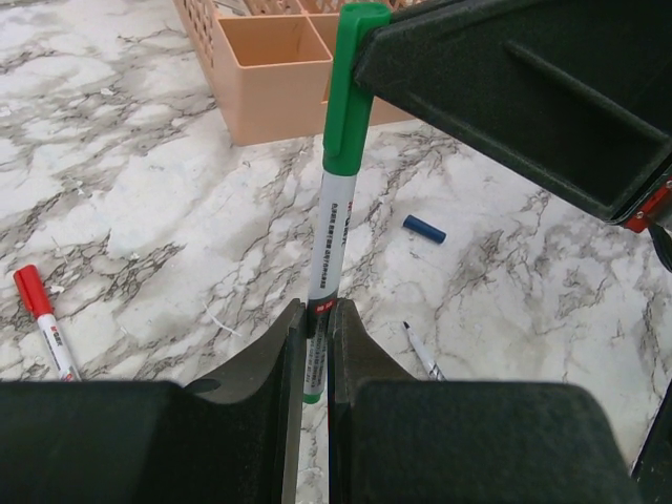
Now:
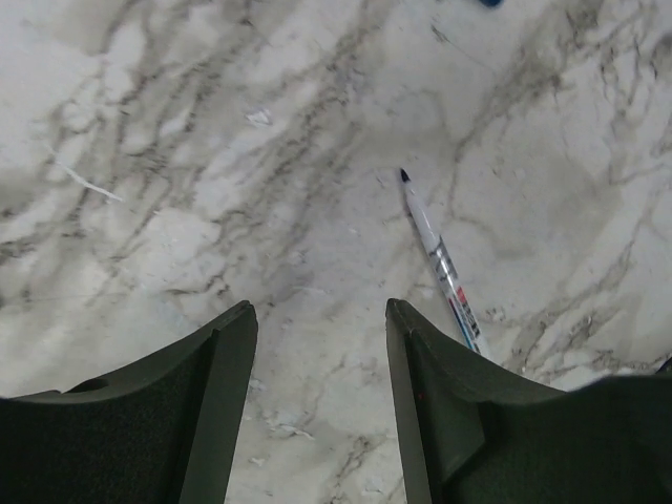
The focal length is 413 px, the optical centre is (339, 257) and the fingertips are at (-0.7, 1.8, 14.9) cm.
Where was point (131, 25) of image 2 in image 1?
[257, 249]
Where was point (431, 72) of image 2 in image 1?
[413, 273]
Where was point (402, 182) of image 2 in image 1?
[406, 329]
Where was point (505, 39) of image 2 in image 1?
[450, 257]
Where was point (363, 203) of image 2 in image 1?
[383, 342]
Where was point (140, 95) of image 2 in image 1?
[257, 280]
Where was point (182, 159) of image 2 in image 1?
[276, 313]
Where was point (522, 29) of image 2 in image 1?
[458, 253]
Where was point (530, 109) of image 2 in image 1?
[474, 292]
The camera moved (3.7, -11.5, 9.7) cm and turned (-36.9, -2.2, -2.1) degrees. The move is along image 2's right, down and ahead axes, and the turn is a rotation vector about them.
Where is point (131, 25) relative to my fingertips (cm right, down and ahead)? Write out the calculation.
In image 1: (257, 249)
Lens distortion: small
With the camera's turn undone = (257, 249) rotated by (36.9, 2.2, 2.1) degrees = (260, -68)
Disparity in x = 260 − 131 = 129 px
Pixels from centre = 260 − 339 = -79 px
Depth = (focal length × move right − pixels from centre × move ahead) / disparity = (413 × 3.7 − (-79) × 9.7) / 129 = (1528.1 − (-766.3)) / 129 = 2294.4 / 129 = 17.8 cm
Right of the camera ≈ -9.1 cm
Down from the camera ≈ -10.1 cm
Offset = (right, down, depth) − fingertips = (-9.1, -10.1, 17.8) − (-0.7, 1.8, 14.9) = (-8.4, -11.9, 2.9) cm
Would closing now pinch that exact spot? no
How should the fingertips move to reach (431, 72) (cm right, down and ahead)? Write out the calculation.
In image 1: (413, 273)
Lens distortion: small
With the camera's turn undone = (413, 273) rotated by (36.9, 2.2, 2.1) degrees = (453, -26)
Disparity in y = -26 − 72 = -98 px
Pixels from centre = -26 − 257 = -283 px
Depth = (focal length × move down − pixels from centre × move ahead) / disparity = (413 × (-11.5) − (-283) × 9.7) / (-98) = (-4749.5 − (-2745.1)) / (-98) = -2004.4 / (-98) = 20.5 cm
Right of the camera = (x − centre x) × depth / focal length = (431 − 339) × 20.5 / 413 = 4.6 cm
Down from the camera = (y − centre y) × depth / focal length = (72 − 257) × 20.5 / 413 = -9.2 cm
Offset = (right, down, depth) − fingertips = (4.6, -9.2, 20.5) − (-0.7, 1.8, 14.9) = (5.3, -11.0, 5.6) cm
Would closing now pinch that exact spot? no
